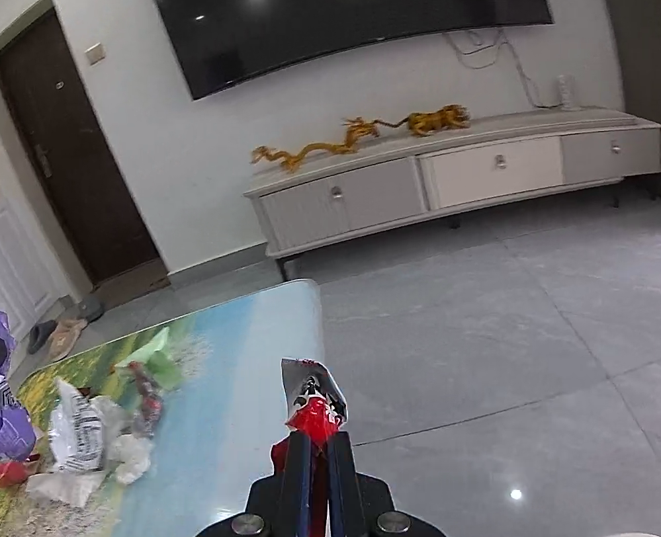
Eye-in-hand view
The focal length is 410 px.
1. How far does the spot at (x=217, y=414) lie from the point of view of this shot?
Around 36.9 centimeters.
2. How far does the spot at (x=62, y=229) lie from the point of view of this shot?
Around 245.0 centimeters.
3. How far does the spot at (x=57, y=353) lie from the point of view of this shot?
Around 177.2 centimeters.
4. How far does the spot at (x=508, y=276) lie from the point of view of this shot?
Around 127.0 centimeters.
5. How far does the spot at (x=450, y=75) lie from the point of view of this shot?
Around 155.8 centimeters.
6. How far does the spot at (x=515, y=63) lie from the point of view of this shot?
Around 151.8 centimeters.
